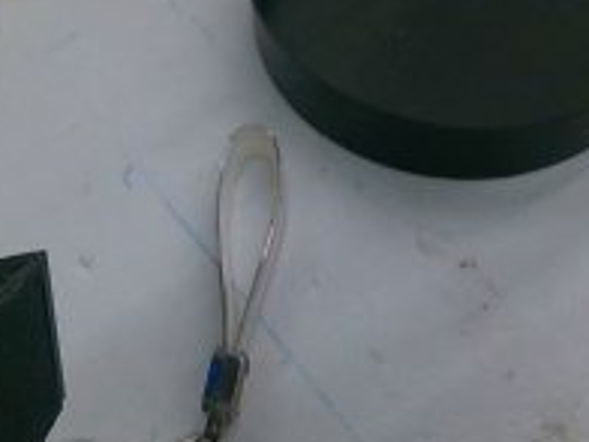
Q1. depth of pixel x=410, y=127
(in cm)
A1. About 19.7 centimeters

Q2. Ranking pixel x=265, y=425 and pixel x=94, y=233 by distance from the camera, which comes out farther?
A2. Pixel x=94, y=233

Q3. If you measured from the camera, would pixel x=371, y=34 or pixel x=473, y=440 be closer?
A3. Pixel x=473, y=440

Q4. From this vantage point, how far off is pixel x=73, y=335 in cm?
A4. About 20.0 centimeters

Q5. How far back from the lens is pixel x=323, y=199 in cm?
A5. About 21.7 centimeters

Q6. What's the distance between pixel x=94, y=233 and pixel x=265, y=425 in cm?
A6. About 8.5 centimeters

